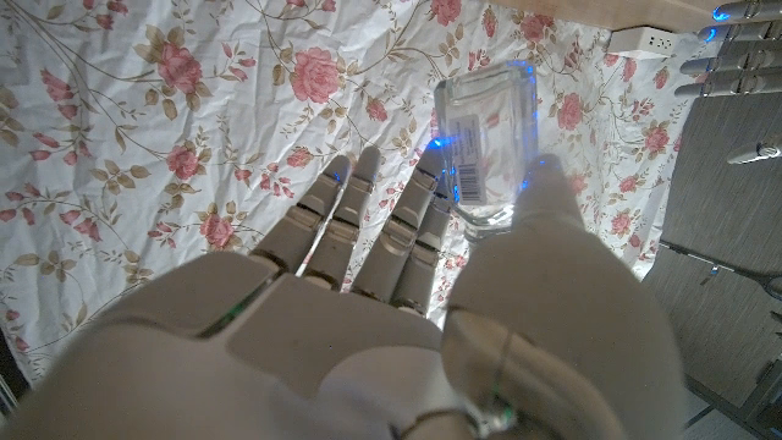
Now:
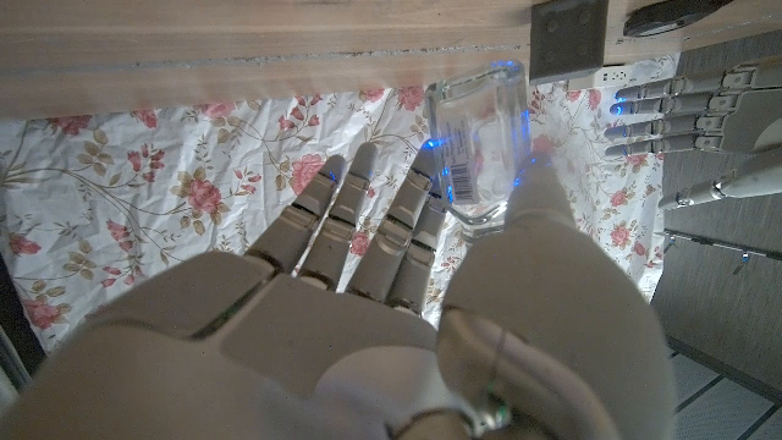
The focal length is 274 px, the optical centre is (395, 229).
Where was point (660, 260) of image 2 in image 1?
[652, 254]
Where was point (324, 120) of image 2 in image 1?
[342, 7]
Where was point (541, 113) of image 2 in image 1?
[577, 68]
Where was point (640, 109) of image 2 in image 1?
[741, 33]
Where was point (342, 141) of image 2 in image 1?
[359, 42]
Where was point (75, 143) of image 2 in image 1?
out of view
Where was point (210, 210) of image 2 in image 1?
[186, 91]
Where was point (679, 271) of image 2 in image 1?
[653, 275]
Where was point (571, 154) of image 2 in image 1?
[595, 124]
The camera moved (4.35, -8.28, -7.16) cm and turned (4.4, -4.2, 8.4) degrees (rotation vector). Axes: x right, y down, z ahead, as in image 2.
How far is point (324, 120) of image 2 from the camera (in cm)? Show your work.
Same point in image 1: (342, 7)
Lens distortion: small, but non-square pixels can throw off triangulation
Estimated depth ≈ 54.9 cm
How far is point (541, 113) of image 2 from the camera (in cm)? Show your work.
Same point in image 1: (577, 68)
Lens distortion: small, but non-square pixels can throw off triangulation
Estimated depth ≈ 71.9 cm
